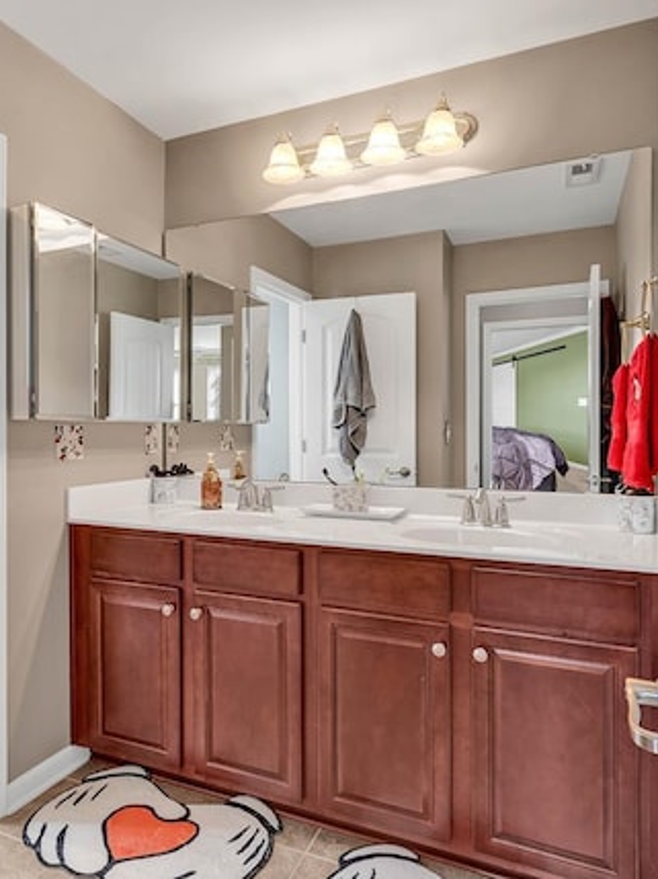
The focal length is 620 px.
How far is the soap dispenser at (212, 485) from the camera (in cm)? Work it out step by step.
Endpoints: (211, 453), (211, 510)
True size ~ 23.5 cm
Apparent size = 510 - 453 = 57 px
Depth = focal length * true size / apparent size = 620 * 23.5 / 57 = 255.6 cm
